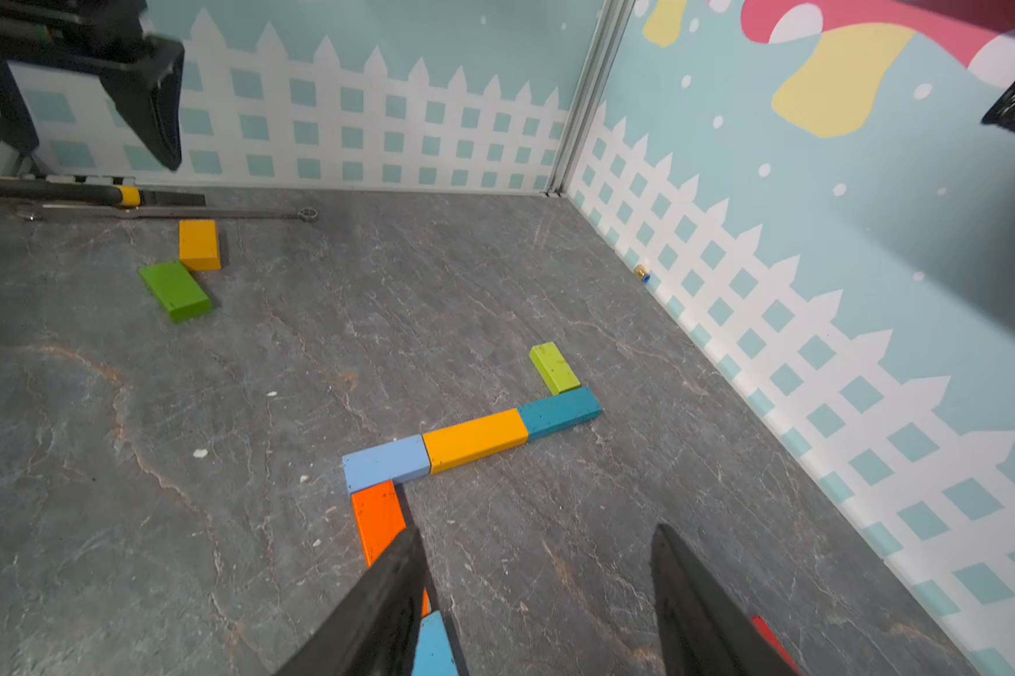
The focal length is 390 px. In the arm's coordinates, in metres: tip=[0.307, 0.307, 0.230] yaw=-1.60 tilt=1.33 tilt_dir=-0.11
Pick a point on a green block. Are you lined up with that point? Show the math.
Green block: pixel (168, 278)
Going straight down, the gripper lands: below the image
Offset right in the image ≈ -0.291 m
Offset up in the image ≈ 0.255 m
Image right, in the arm's axes = (cos(yaw), sin(yaw)) = (cos(-1.60), sin(-1.60)) = (-0.029, -1.000)
Image up, in the arm's axes = (-sin(yaw), cos(yaw)) = (1.000, -0.029)
Move = offset right × image right + offset up × image up = -0.291 × (-0.029, -1.000) + 0.255 × (1.000, -0.029) = (0.263, 0.284) m
New position = tip + move = (0.307, 0.307) + (0.263, 0.284) = (0.570, 0.591) m
Length of the move = √(0.263² + 0.284²) = 0.387 m
Lined up (within 0.02 m)? 0.387 ≥ 0.02, so no
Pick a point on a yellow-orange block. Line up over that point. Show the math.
Yellow-orange block: pixel (457, 444)
Going straight down, the gripper lands: below the image
Offset right in the image ≈ -0.010 m
Offset up in the image ≈ 0.154 m
Image right, in the arm's axes = (cos(yaw), sin(yaw)) = (cos(-1.60), sin(-1.60)) = (-0.029, -1.000)
Image up, in the arm's axes = (-sin(yaw), cos(yaw)) = (1.000, -0.029)
Move = offset right × image right + offset up × image up = -0.010 × (-0.029, -1.000) + 0.154 × (1.000, -0.029) = (0.154, 0.006) m
New position = tip + move = (0.307, 0.307) + (0.154, 0.006) = (0.461, 0.313) m
Length of the move = √(0.154² + 0.006²) = 0.154 m
Already lined up (within 0.02 m)? 0.154 ≥ 0.02, so no
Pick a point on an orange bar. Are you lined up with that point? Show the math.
Orange bar: pixel (380, 519)
Going straight down, the gripper lands: below the image
Offset right in the image ≈ -0.054 m
Offset up in the image ≈ 0.089 m
Image right, in the arm's axes = (cos(yaw), sin(yaw)) = (cos(-1.60), sin(-1.60)) = (-0.029, -1.000)
Image up, in the arm's axes = (-sin(yaw), cos(yaw)) = (1.000, -0.029)
Move = offset right × image right + offset up × image up = -0.054 × (-0.029, -1.000) + 0.089 × (1.000, -0.029) = (0.091, 0.051) m
New position = tip + move = (0.307, 0.307) + (0.091, 0.051) = (0.398, 0.358) m
Length of the move = √(0.091² + 0.051²) = 0.104 m
Lined up (within 0.02 m)? 0.104 ≥ 0.02, so no
